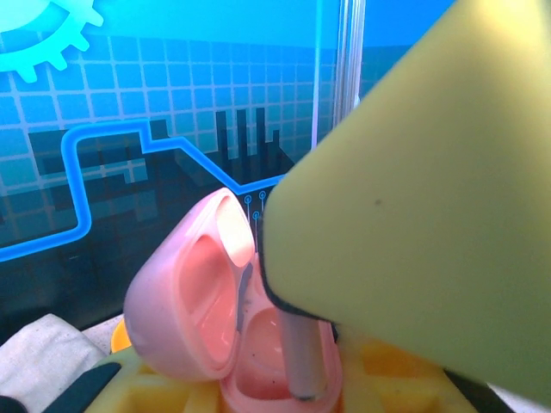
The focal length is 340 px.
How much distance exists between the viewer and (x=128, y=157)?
481mm

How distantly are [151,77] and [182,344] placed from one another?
500 mm

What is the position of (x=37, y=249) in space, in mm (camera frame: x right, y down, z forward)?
(-311, 56, 433)

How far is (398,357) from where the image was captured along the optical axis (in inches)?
2.54

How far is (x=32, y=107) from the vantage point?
15.41 inches

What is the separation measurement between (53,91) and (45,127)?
1.77 inches

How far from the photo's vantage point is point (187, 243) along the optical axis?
0.190 feet

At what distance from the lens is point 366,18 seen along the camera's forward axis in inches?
26.44

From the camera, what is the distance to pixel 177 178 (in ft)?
1.780

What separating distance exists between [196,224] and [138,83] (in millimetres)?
468

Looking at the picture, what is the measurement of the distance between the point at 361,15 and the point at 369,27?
30mm

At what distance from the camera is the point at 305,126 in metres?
0.707

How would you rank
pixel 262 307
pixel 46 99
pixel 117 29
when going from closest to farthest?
1. pixel 262 307
2. pixel 46 99
3. pixel 117 29

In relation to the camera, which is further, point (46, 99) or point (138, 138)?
point (138, 138)

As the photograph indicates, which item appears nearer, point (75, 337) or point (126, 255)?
point (75, 337)

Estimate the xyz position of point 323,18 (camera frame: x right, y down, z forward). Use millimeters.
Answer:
(94, -370, 656)

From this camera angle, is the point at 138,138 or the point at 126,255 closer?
the point at 138,138

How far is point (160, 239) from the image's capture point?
0.551 meters

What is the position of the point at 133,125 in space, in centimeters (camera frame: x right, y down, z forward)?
(-20.1, -11.5, 47.4)

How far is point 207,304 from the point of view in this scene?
5.9 centimetres

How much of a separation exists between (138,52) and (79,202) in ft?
0.722

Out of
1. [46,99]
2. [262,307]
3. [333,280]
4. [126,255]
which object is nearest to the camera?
[333,280]

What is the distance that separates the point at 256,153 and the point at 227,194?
557mm
